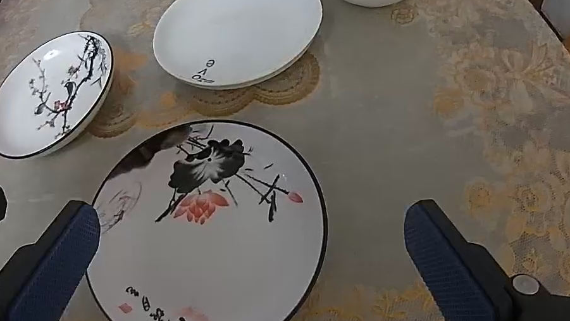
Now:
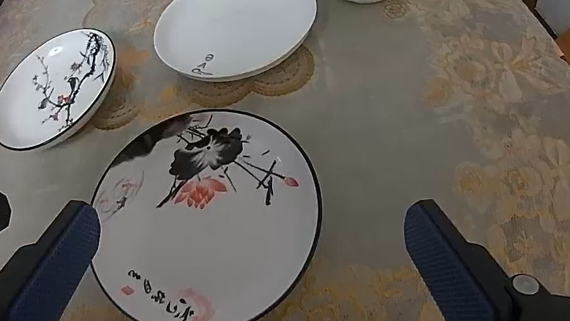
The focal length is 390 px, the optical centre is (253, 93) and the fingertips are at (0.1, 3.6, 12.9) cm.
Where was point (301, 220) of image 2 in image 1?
[305, 239]
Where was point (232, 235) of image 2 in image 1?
[233, 253]
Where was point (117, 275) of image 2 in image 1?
[114, 292]
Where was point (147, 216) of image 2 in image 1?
[145, 230]
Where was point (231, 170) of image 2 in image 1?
[233, 184]
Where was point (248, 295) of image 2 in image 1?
[251, 317]
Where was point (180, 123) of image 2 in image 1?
[180, 134]
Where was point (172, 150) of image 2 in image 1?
[171, 161]
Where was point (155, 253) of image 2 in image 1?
[154, 270]
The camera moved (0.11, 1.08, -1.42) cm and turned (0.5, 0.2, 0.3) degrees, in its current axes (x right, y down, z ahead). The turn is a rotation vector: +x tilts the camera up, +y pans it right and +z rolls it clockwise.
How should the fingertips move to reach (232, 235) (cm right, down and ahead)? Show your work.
In image 1: (233, 253)
Lens distortion: too large to triangulate
Depth ≈ 27.5 cm
Right of the camera ≈ -1.6 cm
Down from the camera ≈ 10.5 cm
From the fingertips = (right, down, depth) - fingertips = (-1.6, 10.5, 27.5) - (0.1, 3.6, 12.9) = (-1.7, 6.9, 14.6) cm
Is that point where the fingertips would close? no
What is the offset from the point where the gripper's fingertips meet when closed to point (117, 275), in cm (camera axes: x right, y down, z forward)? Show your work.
In image 1: (114, 292)
Lens distortion: too large to triangulate
Depth ≈ 25.4 cm
Right of the camera ≈ -10.1 cm
Down from the camera ≈ 13.5 cm
From the fingertips = (right, down, depth) - fingertips = (-10.1, 13.5, 25.4) - (0.1, 3.6, 12.9) = (-10.2, 9.9, 12.5) cm
Is that point where the fingertips would close? no
